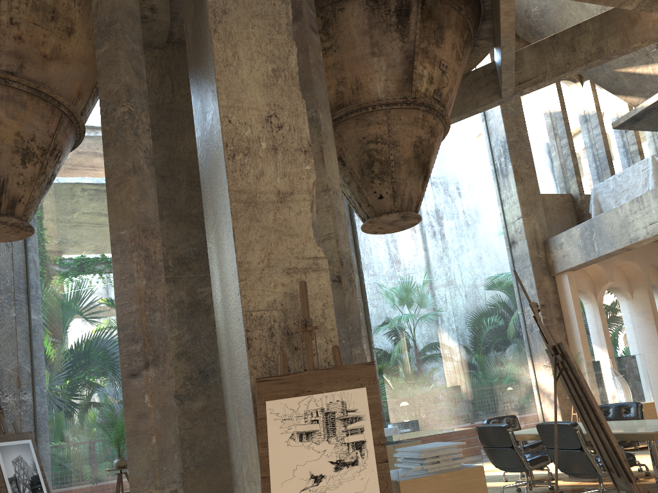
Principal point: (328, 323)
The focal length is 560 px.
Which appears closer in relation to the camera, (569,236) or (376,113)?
(376,113)

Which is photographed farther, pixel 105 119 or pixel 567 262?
pixel 567 262

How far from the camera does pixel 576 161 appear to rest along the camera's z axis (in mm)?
11780

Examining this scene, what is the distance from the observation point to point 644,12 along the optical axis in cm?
777

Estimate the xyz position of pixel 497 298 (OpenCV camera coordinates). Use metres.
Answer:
(15.75, -2.24, 52.72)

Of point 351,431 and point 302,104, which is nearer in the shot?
point 351,431

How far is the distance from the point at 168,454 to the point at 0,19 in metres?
4.38

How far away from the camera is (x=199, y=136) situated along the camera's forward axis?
467cm

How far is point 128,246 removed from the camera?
4889 millimetres

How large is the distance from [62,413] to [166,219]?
32.1 metres

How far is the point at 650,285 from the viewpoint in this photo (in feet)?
37.7

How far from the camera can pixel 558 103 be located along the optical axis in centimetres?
1199

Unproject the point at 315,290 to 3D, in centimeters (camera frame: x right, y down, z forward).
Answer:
(-9, -22, 378)

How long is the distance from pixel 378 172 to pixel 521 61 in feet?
11.4

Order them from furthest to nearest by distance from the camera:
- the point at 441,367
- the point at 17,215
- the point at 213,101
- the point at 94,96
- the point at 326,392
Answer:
the point at 441,367 → the point at 94,96 → the point at 17,215 → the point at 213,101 → the point at 326,392

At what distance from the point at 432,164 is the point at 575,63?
285 centimetres

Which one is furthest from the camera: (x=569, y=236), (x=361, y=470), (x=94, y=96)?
(x=569, y=236)

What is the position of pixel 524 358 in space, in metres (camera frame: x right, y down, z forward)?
(17.40, 3.18, 50.23)

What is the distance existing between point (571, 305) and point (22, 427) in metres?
9.54

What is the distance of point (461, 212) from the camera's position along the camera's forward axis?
5362 cm

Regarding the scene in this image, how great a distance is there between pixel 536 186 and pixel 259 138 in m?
9.02

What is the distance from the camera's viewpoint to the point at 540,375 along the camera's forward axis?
1101 centimetres

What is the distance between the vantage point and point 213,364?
23.6 feet
